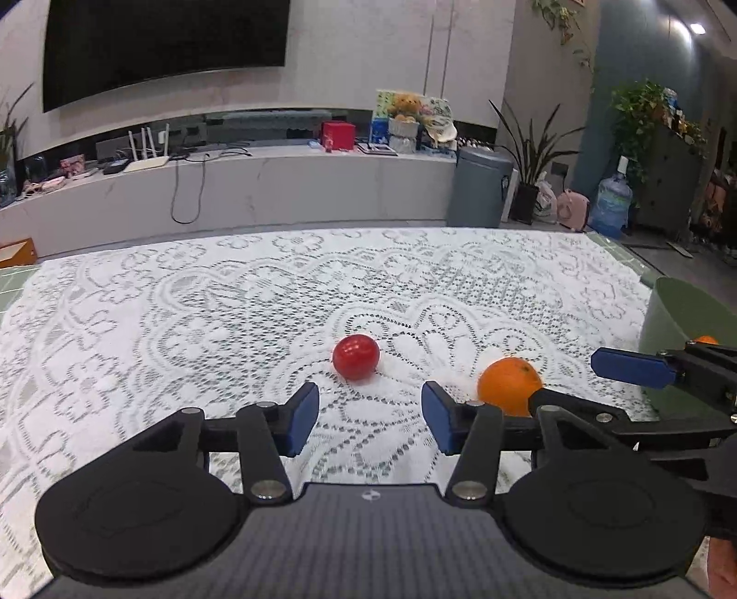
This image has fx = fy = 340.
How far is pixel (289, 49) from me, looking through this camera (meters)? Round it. 1.19 m.
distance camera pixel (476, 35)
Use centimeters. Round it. 133 cm.
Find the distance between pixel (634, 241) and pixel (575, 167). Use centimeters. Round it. 73 cm.
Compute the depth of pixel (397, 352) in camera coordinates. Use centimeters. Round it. 26 cm.
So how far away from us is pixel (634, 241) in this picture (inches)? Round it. 78 in.
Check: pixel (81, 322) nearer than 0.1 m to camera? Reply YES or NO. NO.
